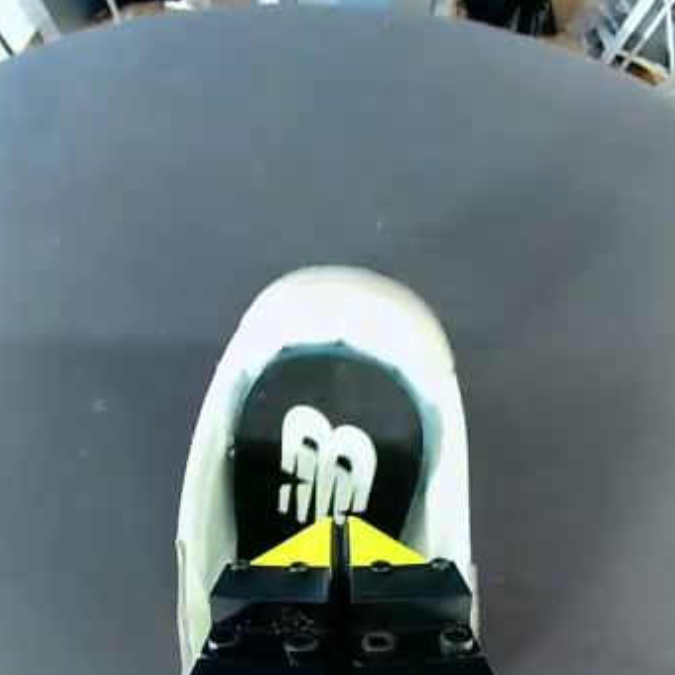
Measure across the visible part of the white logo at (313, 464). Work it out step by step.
Physical size ≈ 2.8 cm
Endpoints: (280, 463), (373, 468)
Apparent size = √((373 - 280)² + (468 - 463)²) = 93 px
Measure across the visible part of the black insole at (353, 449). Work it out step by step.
Physical size ≈ 5.7 cm
Endpoints: (234, 458), (424, 444)
Apparent size = √((424 - 234)² + (458 - 444)²) = 191 px
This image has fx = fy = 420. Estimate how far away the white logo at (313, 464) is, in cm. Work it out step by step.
Distance = focal length · physical size / apparent size = 420 · 2.8 / 93 = 12.6 cm
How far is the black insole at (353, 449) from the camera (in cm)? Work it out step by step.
Distance = focal length · physical size / apparent size = 420 · 5.7 / 191 = 12.5 cm
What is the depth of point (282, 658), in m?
0.061
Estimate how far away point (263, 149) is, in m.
0.232
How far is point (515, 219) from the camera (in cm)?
22.9
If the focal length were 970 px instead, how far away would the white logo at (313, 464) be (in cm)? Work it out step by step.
Distance = focal length · physical size / apparent size = 970 · 2.8 / 93 = 29.2 cm
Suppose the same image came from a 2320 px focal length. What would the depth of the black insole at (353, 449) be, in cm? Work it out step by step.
Distance = focal length · physical size / apparent size = 2320 · 5.7 / 191 = 69.2 cm
